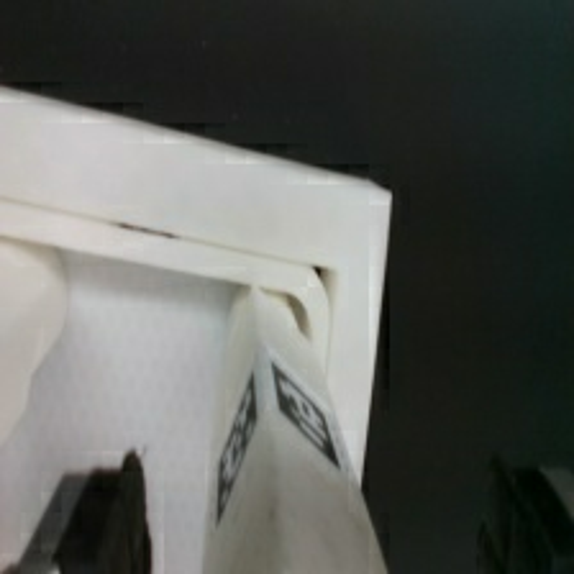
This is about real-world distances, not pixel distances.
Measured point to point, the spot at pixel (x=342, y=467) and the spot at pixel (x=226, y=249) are 72 millimeters apart.
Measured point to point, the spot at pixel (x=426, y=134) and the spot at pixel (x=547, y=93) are 62 millimeters apart.
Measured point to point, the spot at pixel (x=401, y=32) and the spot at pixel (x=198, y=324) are 120 millimeters apart.
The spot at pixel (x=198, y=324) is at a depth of 189 millimeters.
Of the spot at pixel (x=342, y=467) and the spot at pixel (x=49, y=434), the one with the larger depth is the spot at pixel (x=49, y=434).
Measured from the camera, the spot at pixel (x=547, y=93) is 198 millimeters away.
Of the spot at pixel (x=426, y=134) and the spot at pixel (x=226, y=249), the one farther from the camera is the spot at pixel (x=426, y=134).
